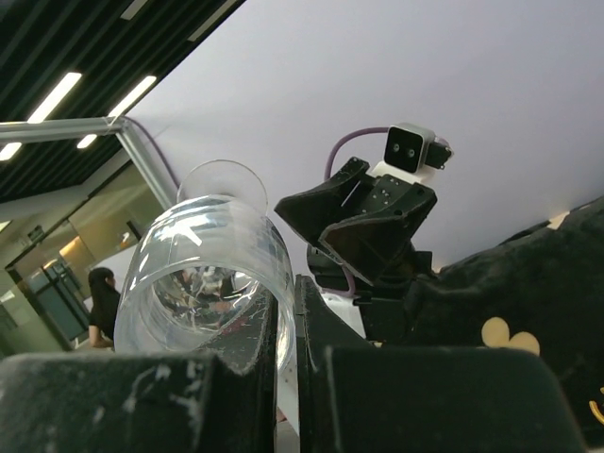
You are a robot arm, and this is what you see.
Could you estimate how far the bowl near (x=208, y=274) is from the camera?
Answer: About 146 millimetres
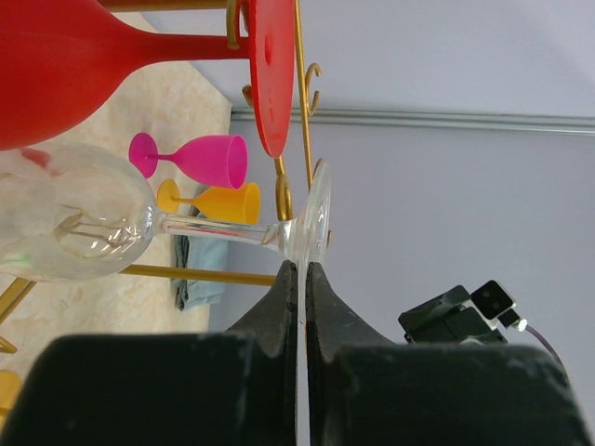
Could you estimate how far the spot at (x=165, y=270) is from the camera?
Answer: About 345 millimetres
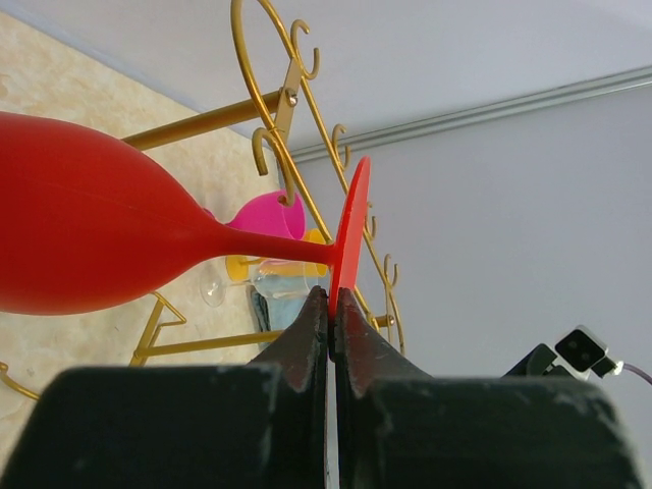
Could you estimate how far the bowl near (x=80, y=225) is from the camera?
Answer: About 120 millimetres
